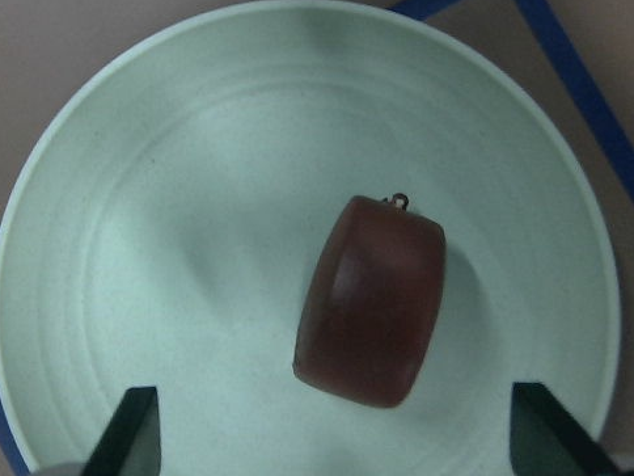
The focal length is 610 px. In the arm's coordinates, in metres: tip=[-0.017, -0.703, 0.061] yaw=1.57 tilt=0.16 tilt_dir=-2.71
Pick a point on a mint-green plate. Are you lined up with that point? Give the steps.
Mint-green plate: at (180, 196)
Going straight down, the gripper lands at: (330, 380)
Gap right in the picture ~ -0.052 m
Gap up in the picture ~ 0.056 m
Picture right, in the arm's axes = (cos(yaw), sin(yaw)) = (cos(1.57), sin(1.57)) = (0.001, 1.000)
Picture up, in the arm's axes = (-sin(yaw), cos(yaw)) = (-1.000, 0.001)
Move = gap right * picture right + gap up * picture up = -0.052 * (0.001, 1.000) + 0.056 * (-1.000, 0.001) = (-0.056, -0.052) m
New position = tip + move = (-0.017, -0.703) + (-0.056, -0.052) = (-0.073, -0.755) m
Distance to move = sqrt((-0.056)**2 + (-0.052)**2) = 0.076 m
Lined up (within 0.02 m)? 0.076 >= 0.02, so no
